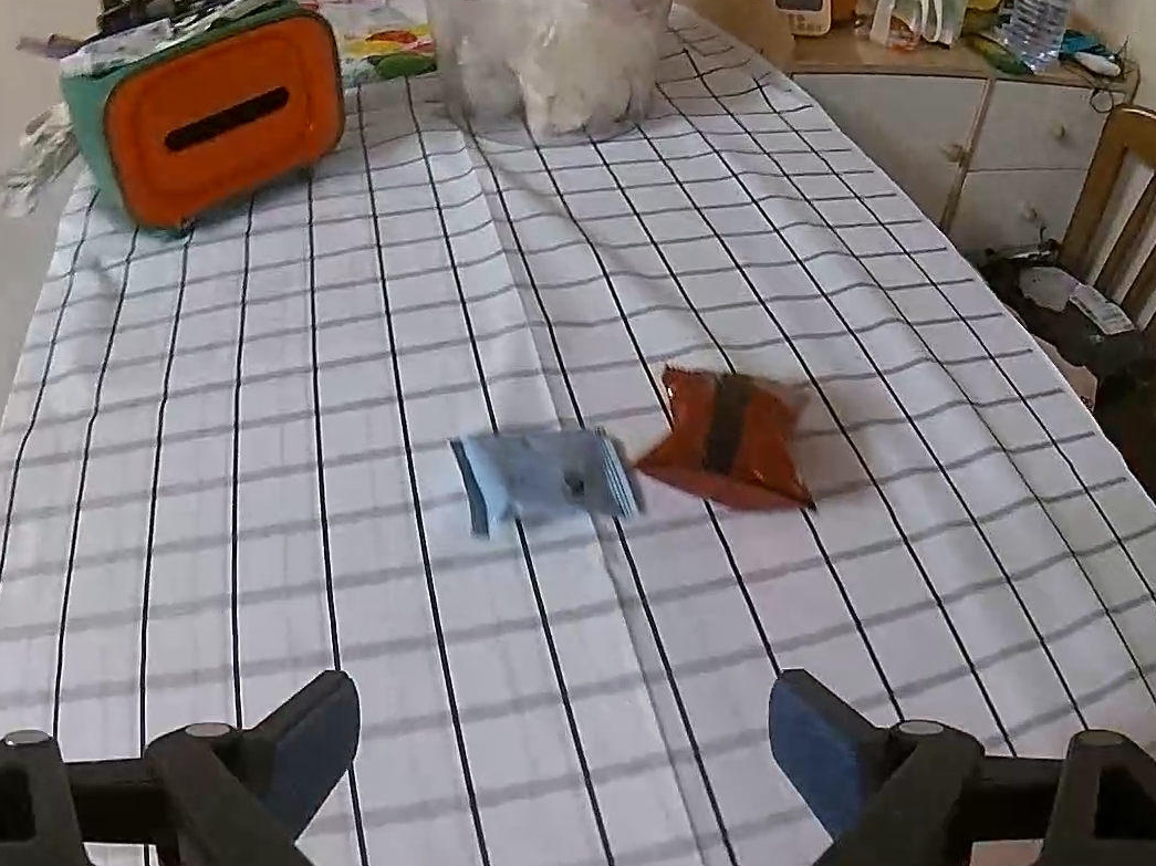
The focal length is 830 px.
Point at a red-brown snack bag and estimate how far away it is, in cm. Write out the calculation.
Position in the image: (725, 451)
Edge pixels: (719, 503), (754, 381)
Apparent size = √((754 - 719)² + (503 - 381)²) = 127 px
Actual size ≈ 6.1 cm
Depth = focal length · actual size / apparent size = 830 · 6.1 / 127 = 39.9 cm
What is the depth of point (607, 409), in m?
0.448
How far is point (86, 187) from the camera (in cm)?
57.4
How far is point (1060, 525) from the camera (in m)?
0.401
